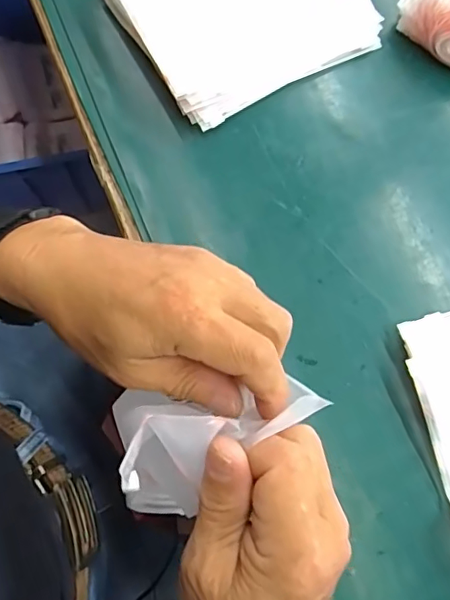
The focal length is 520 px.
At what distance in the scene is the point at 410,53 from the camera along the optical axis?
45.1 centimetres

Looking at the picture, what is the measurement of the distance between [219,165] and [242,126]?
0.039 meters

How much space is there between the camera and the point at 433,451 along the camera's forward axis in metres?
0.365

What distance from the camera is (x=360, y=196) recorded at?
40.8 centimetres

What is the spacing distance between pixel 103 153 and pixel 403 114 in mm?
257

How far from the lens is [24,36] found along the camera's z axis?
1154 millimetres

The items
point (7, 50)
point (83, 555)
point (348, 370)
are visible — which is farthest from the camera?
point (7, 50)

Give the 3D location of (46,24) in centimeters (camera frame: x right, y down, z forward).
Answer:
(-15.1, -23.4, 42.5)

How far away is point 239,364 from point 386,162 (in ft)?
0.853

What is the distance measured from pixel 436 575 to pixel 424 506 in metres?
0.042

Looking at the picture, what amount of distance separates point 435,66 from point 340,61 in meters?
0.090

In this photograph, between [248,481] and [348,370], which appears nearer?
[248,481]

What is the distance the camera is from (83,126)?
41.2cm

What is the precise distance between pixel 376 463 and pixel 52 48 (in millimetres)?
409

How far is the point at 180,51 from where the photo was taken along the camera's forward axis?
393 millimetres

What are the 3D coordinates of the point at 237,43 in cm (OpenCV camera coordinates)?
(1.1, -21.4, 41.5)

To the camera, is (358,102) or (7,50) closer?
(358,102)

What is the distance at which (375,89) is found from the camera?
438mm

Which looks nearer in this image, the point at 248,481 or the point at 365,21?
the point at 248,481

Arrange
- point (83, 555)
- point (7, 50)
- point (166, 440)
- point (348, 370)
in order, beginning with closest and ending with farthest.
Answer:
point (166, 440), point (348, 370), point (83, 555), point (7, 50)

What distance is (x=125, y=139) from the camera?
40.5 centimetres

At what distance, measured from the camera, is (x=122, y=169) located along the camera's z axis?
40.0 centimetres

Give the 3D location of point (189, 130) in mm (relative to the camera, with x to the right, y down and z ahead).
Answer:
(-29, -139, 413)
